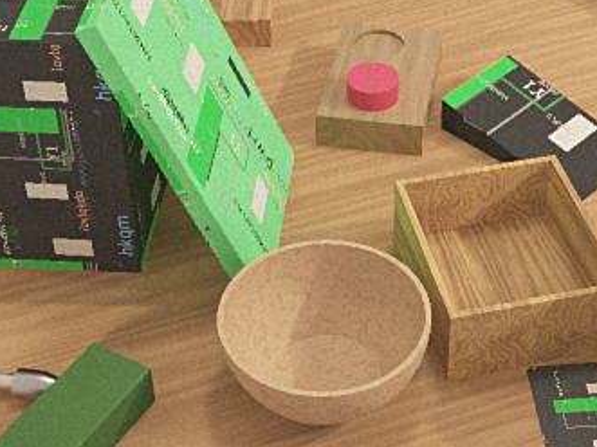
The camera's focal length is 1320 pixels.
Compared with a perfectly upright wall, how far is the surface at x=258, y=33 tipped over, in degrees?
Around 0°.
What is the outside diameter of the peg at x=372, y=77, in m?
Around 0.032 metres.
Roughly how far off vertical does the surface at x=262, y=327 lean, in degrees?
Around 34°.
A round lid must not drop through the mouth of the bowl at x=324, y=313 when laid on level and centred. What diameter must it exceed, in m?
Around 0.094 metres.
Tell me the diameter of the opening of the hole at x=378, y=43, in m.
Around 0.032 metres.
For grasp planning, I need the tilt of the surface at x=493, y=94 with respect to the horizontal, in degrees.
Around 12°.
